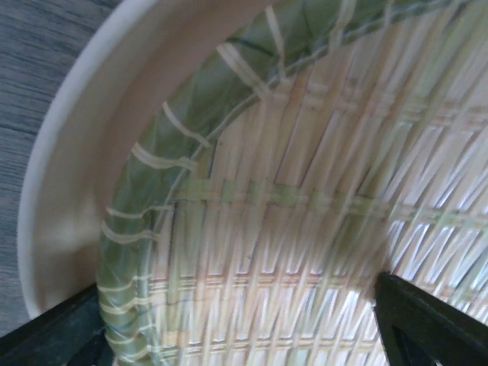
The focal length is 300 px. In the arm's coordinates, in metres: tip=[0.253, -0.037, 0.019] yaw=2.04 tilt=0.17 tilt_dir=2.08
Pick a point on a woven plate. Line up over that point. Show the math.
Woven plate: pixel (246, 242)
Where the gripper would land: (248, 294)
Offset right in the image ≈ 0.000 m
Offset up in the image ≈ 0.019 m
Image right, in the arm's axes = (cos(yaw), sin(yaw)) = (cos(2.04), sin(2.04)) = (-0.452, 0.892)
Image up, in the arm's axes = (-sin(yaw), cos(yaw)) = (-0.892, -0.452)
Move = offset right × image right + offset up × image up = 0.000 × (-0.452, 0.892) + 0.019 × (-0.892, -0.452) = (-0.017, -0.009) m
New position = tip + move = (0.253, -0.037) + (-0.017, -0.009) = (0.236, -0.046) m
Length of the move = √((-0.017)² + (-0.009)²) = 0.019 m
Already lined up (within 0.02 m)? 0.019 < 0.02, so yes
